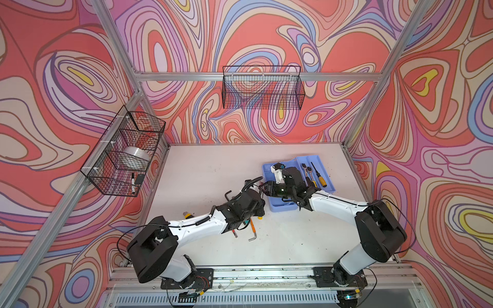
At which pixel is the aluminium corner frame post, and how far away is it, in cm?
(420, 9), 72.1 cm
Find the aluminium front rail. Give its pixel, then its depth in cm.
(408, 274), 77.4 cm
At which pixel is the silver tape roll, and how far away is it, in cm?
(136, 151), 75.4 cm
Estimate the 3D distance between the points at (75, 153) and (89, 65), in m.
0.325
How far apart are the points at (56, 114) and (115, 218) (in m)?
0.447
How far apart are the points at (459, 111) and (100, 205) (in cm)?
128.1
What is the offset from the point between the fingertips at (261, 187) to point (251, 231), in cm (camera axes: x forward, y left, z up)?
-1.1, 4.8, -20.5
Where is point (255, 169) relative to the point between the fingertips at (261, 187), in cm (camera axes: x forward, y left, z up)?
22.0, 2.3, 7.8
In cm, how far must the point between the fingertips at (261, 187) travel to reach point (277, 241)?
25.2
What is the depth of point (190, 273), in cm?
63.8
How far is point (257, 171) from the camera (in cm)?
110.0
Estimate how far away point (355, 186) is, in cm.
104.3
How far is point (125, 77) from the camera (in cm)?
87.4
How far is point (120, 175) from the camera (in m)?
0.761
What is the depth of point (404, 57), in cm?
82.5
